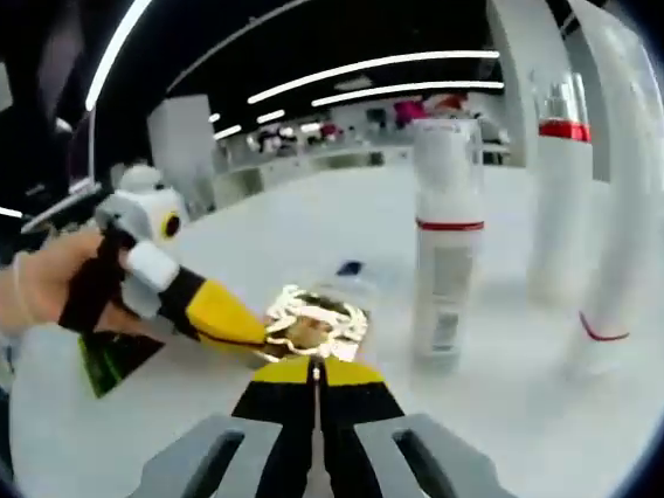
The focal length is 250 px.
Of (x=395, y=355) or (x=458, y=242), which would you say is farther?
(x=395, y=355)

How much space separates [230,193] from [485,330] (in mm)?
3721

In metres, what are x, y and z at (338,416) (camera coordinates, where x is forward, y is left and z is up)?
(0.066, -0.003, -0.053)

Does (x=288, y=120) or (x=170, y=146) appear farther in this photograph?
(x=288, y=120)

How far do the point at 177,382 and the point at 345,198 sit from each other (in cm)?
46.5

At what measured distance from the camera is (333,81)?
4028 mm

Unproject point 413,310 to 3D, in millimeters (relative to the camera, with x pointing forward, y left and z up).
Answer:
(173, -60, -45)

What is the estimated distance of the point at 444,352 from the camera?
0.110 m

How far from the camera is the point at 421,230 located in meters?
0.096

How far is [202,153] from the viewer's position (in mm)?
3594

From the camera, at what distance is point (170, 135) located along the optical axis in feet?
10.416

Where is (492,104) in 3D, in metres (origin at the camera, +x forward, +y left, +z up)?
(3.199, -2.929, 2.567)

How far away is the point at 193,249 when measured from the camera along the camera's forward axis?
0.374 metres

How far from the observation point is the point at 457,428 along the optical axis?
8.4 cm

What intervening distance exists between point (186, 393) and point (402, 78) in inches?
203.08

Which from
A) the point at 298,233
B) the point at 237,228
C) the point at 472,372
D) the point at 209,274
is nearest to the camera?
the point at 472,372

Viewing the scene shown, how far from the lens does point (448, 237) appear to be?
0.290 feet

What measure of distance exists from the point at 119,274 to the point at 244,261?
0.177 m

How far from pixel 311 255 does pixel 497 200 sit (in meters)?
0.366

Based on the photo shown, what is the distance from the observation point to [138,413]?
0.317ft

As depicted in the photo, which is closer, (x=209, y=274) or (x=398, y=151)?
(x=209, y=274)

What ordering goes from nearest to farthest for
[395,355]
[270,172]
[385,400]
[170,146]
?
1. [385,400]
2. [395,355]
3. [270,172]
4. [170,146]

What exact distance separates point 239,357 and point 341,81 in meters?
5.102
